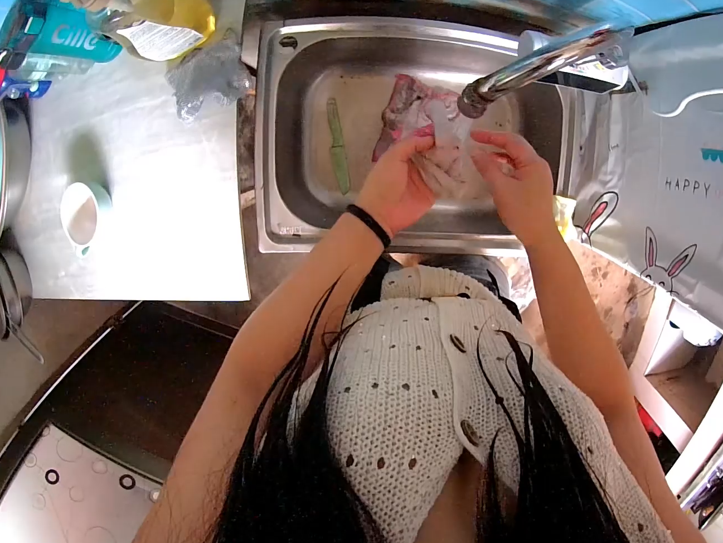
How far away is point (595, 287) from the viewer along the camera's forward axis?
135.1 centimetres

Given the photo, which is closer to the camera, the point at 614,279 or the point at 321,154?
the point at 321,154

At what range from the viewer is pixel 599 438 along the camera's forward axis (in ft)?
0.506

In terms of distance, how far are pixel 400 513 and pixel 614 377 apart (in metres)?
0.265

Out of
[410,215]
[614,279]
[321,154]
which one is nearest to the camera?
[410,215]

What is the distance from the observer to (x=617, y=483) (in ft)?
0.446

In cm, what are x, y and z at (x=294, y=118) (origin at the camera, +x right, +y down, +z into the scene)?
(-13.8, -30.1, 61.9)

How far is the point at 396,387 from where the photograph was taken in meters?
0.188

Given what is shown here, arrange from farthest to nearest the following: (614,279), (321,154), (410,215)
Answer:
(614,279) → (321,154) → (410,215)

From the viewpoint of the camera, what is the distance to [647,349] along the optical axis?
4.563ft

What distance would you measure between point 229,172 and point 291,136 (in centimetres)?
21.8

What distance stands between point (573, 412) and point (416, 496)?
113 mm

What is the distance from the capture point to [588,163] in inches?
20.16

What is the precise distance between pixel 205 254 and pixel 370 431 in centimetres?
41.9

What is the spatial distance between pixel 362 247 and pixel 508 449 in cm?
21.4

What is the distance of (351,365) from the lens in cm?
21.7

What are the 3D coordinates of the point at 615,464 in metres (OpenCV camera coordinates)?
(0.159, 0.122, 0.146)

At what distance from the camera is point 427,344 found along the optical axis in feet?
0.785

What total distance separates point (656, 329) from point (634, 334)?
0.153m

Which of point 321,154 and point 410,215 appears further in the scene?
point 321,154

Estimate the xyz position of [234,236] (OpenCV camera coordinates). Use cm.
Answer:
(-18.9, -5.3, 48.3)

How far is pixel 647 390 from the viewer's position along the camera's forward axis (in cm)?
132.2
